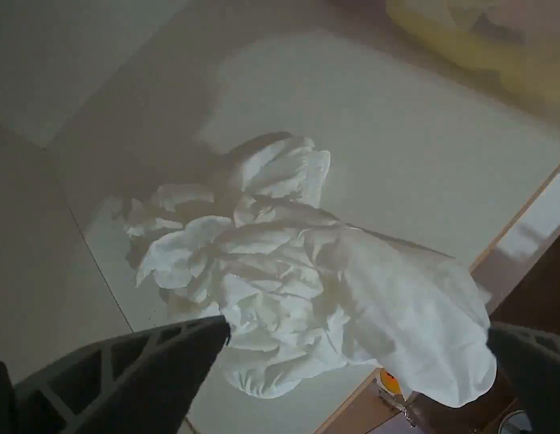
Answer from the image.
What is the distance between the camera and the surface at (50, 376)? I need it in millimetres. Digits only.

73

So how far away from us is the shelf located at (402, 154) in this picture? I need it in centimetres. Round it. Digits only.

32

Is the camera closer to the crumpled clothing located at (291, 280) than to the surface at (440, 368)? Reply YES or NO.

NO

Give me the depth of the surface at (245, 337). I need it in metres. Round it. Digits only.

0.28

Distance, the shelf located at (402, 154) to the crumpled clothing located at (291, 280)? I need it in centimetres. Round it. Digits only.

15

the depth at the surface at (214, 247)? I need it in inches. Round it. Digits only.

12

